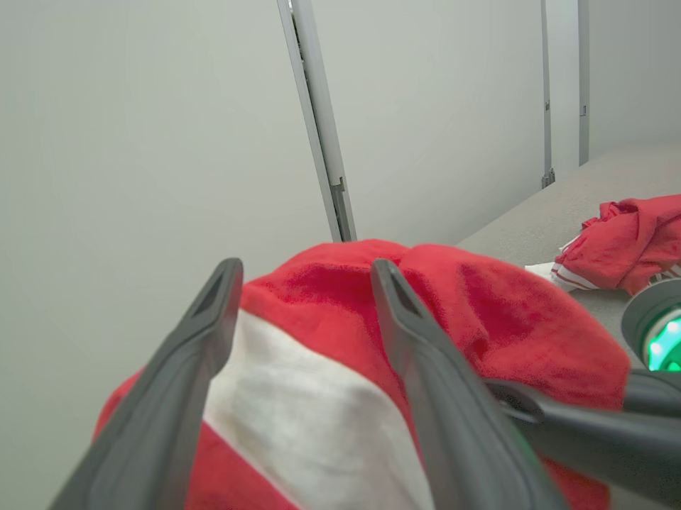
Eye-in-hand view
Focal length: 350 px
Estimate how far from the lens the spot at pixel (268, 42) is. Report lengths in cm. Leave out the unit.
62.6

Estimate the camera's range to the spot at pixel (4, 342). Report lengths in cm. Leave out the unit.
45.6

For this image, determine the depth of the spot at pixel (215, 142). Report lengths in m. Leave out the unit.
0.601

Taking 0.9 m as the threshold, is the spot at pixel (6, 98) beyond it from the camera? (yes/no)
no

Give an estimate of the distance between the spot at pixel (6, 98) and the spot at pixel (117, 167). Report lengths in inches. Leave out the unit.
6.1

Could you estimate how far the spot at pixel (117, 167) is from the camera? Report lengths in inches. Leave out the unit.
20.1

